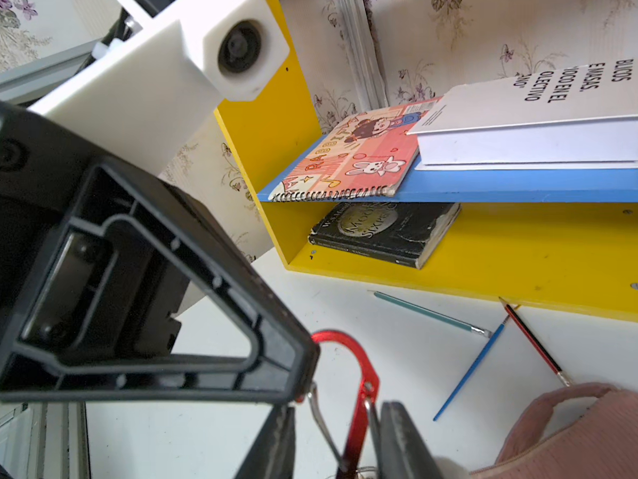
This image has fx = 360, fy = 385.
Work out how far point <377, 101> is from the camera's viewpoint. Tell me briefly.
Estimated at 77.9 cm.

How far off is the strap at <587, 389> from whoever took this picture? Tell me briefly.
Roughly 29.8 cm.

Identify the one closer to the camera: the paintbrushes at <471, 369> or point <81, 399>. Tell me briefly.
Should be point <81, 399>.

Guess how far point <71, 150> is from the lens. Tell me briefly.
Depth: 9.7 cm.

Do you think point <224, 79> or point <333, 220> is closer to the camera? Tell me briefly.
Going with point <224, 79>.

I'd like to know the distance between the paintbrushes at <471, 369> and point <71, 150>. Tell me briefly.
Close to 37.6 cm.

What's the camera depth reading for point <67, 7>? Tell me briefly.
Its depth is about 49.3 cm.

